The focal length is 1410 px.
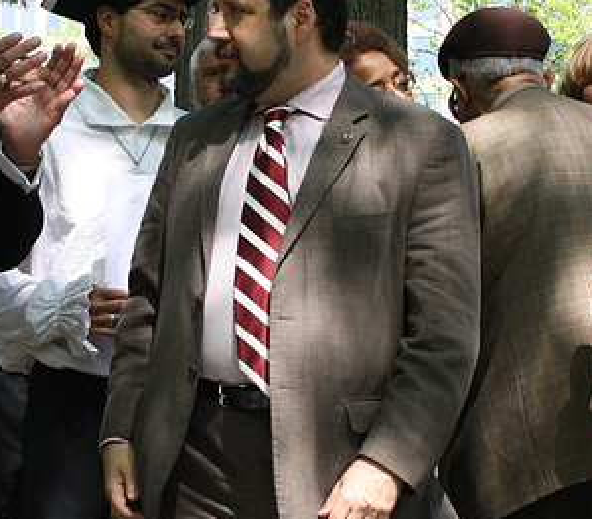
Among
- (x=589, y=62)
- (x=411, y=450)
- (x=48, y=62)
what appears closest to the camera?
(x=411, y=450)

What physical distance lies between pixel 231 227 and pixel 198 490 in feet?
1.89

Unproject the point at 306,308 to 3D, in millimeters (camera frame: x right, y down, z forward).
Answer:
(23, 103, 2944)

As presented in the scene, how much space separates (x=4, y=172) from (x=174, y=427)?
3.19ft

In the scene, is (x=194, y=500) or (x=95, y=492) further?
(x=95, y=492)

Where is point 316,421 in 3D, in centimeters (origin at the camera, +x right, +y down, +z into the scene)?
(4, 33, 290)

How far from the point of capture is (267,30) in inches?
123

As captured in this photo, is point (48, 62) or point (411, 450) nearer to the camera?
point (411, 450)

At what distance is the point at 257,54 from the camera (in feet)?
10.3

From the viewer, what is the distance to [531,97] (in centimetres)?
379

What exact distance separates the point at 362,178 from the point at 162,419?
0.67 meters

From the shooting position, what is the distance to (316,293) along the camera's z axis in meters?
2.96

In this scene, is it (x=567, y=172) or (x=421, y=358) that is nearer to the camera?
(x=421, y=358)

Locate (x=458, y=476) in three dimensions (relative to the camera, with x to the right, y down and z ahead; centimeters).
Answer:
(42, 56, 358)

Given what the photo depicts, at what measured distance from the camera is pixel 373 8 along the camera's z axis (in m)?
5.11

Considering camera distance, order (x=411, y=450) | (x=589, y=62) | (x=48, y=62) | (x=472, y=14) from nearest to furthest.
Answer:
1. (x=411, y=450)
2. (x=48, y=62)
3. (x=472, y=14)
4. (x=589, y=62)

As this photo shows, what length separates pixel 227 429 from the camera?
300cm

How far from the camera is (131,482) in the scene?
10.3 ft

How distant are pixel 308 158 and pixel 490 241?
28.7 inches

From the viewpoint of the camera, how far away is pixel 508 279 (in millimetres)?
3618

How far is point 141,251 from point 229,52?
1.70ft

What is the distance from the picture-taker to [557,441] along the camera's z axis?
3.43 meters

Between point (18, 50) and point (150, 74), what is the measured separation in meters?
0.77
